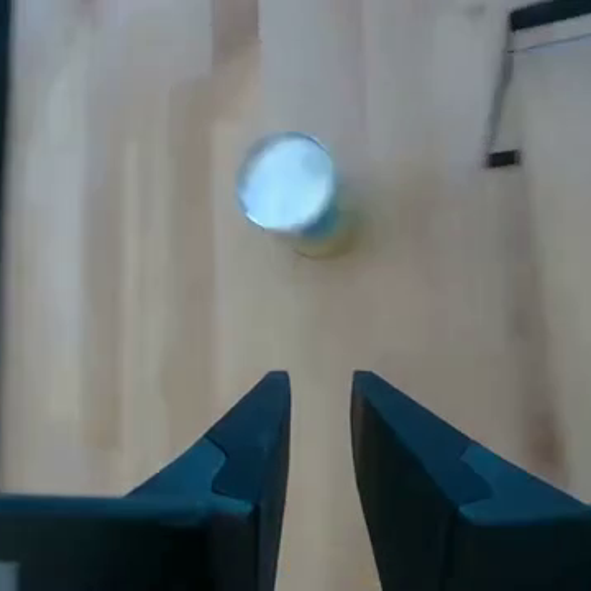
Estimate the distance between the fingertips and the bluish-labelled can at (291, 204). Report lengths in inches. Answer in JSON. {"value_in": 10.1}
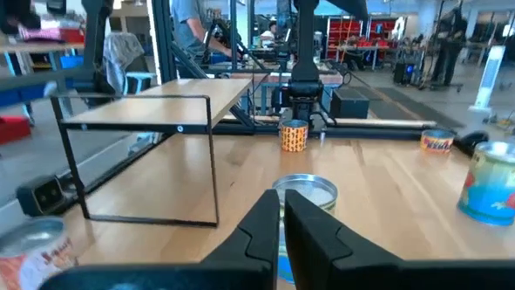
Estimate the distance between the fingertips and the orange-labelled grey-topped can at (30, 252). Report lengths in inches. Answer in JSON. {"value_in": 11.5}
